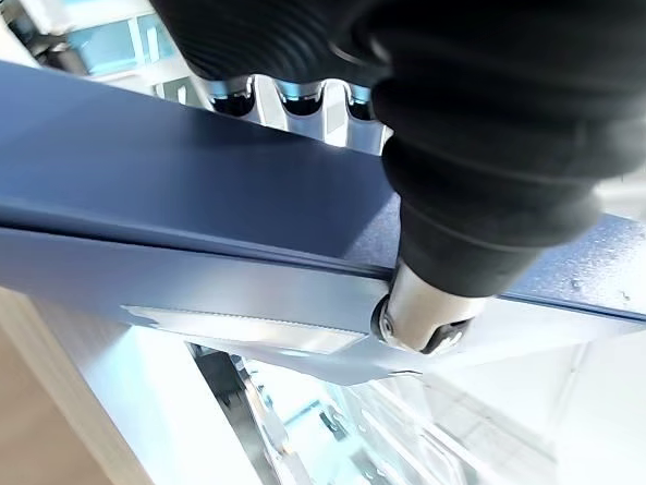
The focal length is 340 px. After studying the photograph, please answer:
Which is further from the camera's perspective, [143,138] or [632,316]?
[632,316]

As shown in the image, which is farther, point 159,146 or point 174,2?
point 159,146

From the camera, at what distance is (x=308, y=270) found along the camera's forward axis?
0.10m

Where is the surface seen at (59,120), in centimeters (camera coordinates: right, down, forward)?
(-7.1, -3.3, 9.7)

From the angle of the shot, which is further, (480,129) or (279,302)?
(279,302)

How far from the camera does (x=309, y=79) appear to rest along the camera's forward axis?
80 mm

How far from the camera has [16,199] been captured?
0.09 meters

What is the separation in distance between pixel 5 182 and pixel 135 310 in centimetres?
7.8

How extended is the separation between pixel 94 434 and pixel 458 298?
0.587 feet

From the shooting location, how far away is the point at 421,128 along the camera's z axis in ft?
0.18

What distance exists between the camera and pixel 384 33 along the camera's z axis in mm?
52

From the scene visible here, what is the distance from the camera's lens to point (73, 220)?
0.09 m

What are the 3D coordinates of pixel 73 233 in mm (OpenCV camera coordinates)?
(-65, -2, 92)

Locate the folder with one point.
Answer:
(143, 198)

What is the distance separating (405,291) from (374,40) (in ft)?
0.19

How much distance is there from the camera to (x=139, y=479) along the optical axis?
17.1cm

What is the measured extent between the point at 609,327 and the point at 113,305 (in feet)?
0.69

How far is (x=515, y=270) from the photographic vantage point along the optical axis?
7.3 cm
